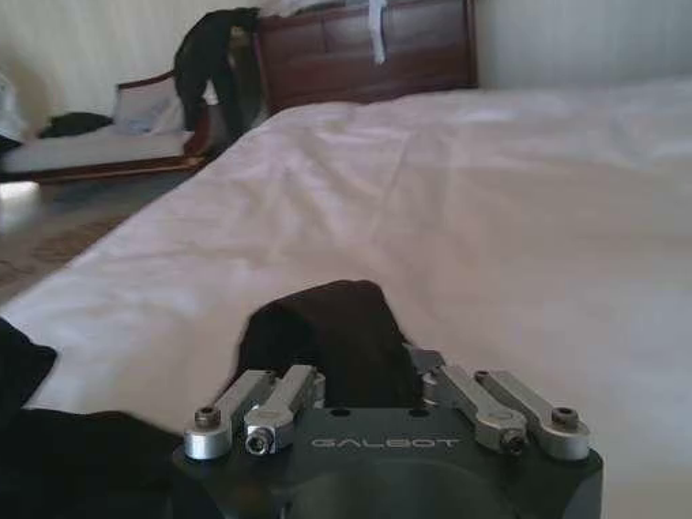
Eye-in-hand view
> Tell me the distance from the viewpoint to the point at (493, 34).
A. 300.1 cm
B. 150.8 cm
A. 300.1 cm
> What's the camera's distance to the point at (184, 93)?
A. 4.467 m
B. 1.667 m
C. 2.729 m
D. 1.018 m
C. 2.729 m
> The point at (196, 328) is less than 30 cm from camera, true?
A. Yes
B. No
B. No
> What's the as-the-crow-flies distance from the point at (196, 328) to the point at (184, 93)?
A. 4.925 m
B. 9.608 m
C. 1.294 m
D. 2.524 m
D. 2.524 m
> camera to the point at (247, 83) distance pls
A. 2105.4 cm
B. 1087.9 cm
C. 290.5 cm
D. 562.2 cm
C. 290.5 cm
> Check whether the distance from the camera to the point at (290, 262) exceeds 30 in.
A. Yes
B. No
B. No
